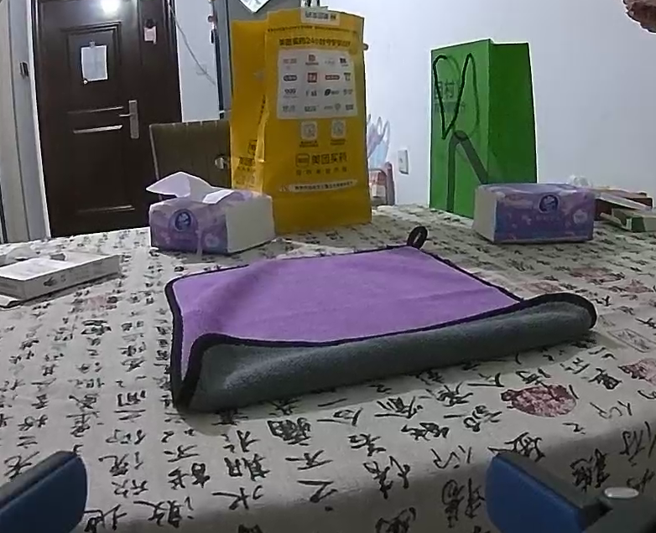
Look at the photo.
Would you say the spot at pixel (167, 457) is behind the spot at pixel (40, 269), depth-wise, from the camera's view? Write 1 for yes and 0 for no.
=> 0
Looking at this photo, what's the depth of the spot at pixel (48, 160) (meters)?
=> The camera is 4.609 meters from the spot at pixel (48, 160).
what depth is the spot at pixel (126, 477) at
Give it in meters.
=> Roughly 0.276 meters.
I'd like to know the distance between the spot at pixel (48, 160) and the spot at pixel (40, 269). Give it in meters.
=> That's roughly 4.508 meters.
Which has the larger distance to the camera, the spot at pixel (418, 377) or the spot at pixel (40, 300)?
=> It would be the spot at pixel (40, 300).
